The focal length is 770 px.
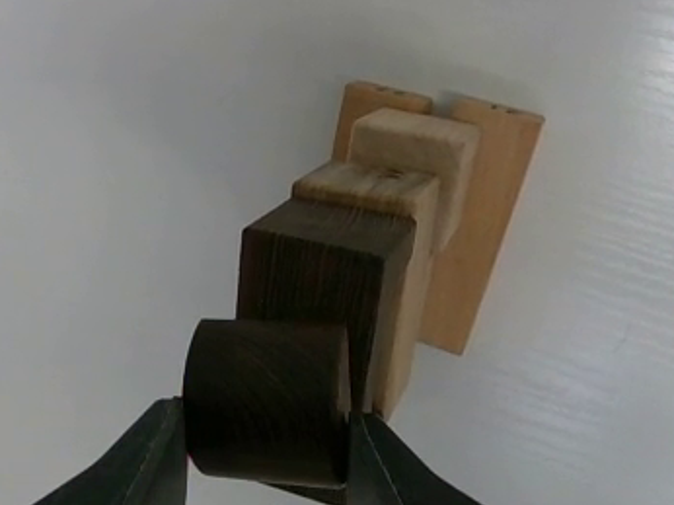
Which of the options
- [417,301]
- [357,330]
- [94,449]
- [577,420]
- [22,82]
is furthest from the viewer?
[94,449]

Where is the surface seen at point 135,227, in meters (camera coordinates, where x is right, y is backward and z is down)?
(-0.075, -0.281, -0.009)

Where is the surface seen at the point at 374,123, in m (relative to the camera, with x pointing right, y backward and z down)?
(0.009, -0.201, -0.033)

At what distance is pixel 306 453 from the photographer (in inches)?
5.53

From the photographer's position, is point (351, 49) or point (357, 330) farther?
point (351, 49)

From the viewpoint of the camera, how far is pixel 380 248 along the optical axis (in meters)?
0.152

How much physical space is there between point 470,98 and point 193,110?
3.63 inches

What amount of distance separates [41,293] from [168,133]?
9.2cm

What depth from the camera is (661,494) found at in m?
0.251

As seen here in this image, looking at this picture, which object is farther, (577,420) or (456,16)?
(577,420)

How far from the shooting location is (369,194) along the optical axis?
17.5 cm

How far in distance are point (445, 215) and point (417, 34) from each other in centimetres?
6.4

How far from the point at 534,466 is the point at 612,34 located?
139 mm

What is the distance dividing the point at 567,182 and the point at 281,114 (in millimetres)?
91

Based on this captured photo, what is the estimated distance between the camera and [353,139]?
0.202 m

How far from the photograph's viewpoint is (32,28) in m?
0.270

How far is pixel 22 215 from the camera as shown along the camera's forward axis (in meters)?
0.295

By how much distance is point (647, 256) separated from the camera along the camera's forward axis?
231 mm

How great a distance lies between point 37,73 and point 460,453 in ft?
0.666

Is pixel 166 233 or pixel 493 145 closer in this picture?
pixel 493 145

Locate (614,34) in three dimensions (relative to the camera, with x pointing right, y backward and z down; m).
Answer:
(0.075, -0.218, -0.059)

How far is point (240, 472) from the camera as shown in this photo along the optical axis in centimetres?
14.6

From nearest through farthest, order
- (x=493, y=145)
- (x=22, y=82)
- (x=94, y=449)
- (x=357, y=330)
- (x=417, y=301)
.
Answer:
(x=357, y=330) < (x=417, y=301) < (x=493, y=145) < (x=22, y=82) < (x=94, y=449)
